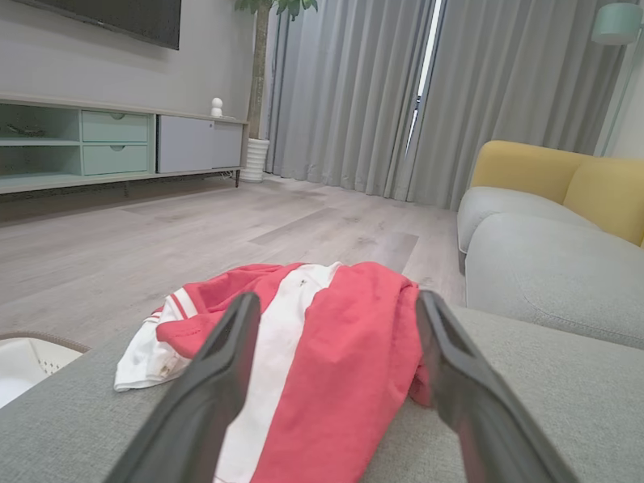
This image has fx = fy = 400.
<question>Quick one: the garment at pixel 335,367 nearer the lens than the spot at pixel 52,148? Format: JSON</question>
<answer>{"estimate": true}</answer>
<question>Quick one: the spot at pixel 195,27 nearer the lens than the spot at pixel 414,109? Format: JSON</question>
<answer>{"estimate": true}</answer>
<question>Quick one: the spot at pixel 288,3 nearer the lens than the spot at pixel 52,457? Format: JSON</question>
<answer>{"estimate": false}</answer>
<question>Quick one: the spot at pixel 43,451 nearer the lens than the spot at pixel 327,188? Format: JSON</question>
<answer>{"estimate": true}</answer>
<question>If you measured straight from the spot at pixel 52,148 to the garment at pixel 335,367 with a ruler, what would you get (m)? Format: JSON</question>
<answer>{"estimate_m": 2.07}</answer>
